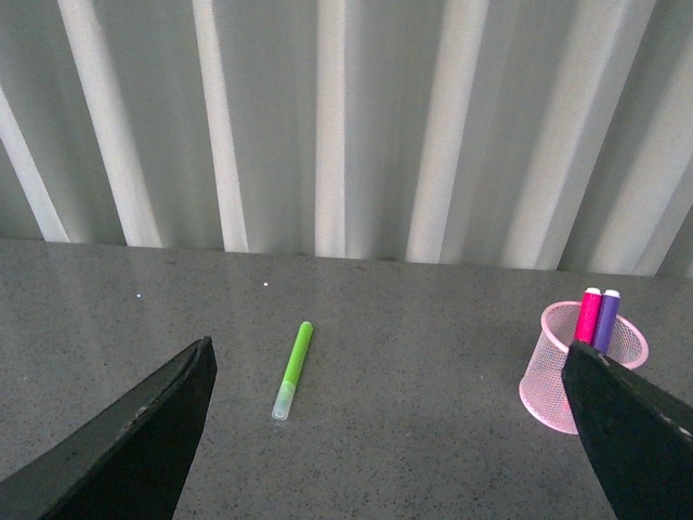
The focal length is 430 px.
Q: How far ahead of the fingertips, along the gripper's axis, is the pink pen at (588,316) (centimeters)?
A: 23.1 cm
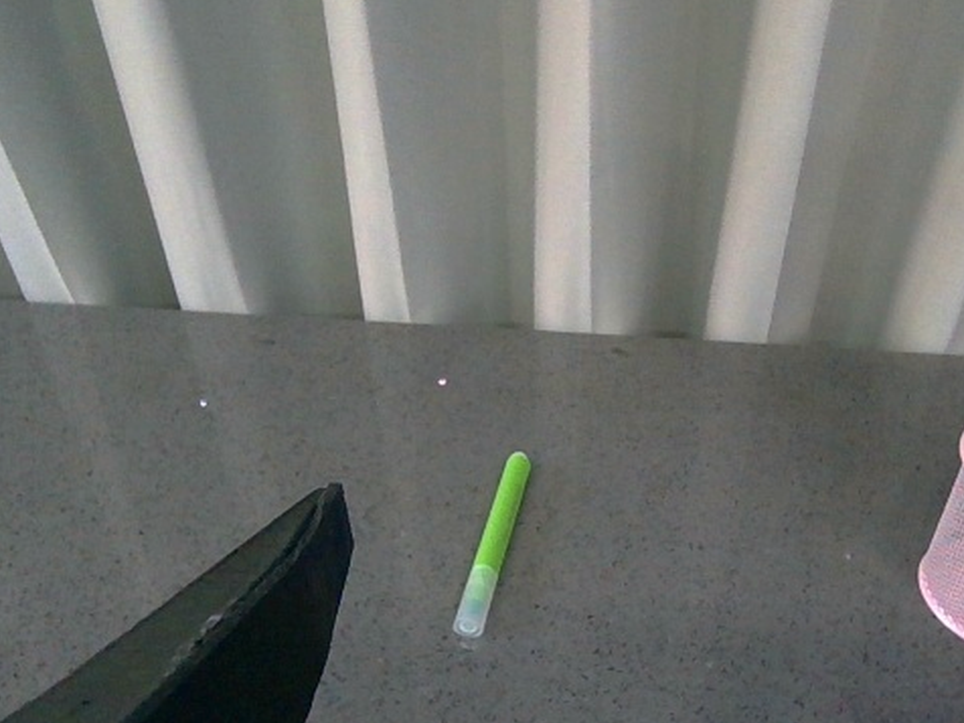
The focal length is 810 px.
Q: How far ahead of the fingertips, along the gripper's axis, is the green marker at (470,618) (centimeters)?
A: 21.6 cm
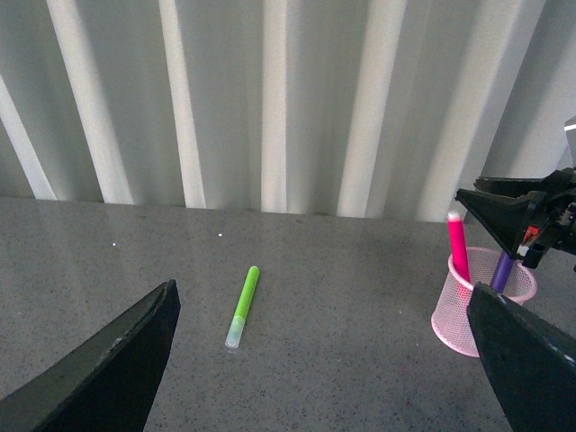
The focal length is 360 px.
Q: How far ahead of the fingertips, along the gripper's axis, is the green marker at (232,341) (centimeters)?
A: 21.5 cm
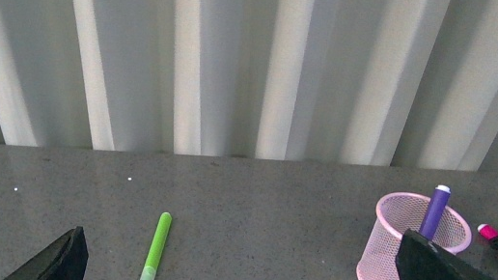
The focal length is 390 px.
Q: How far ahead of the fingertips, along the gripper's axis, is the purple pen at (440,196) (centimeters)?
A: 25.6 cm
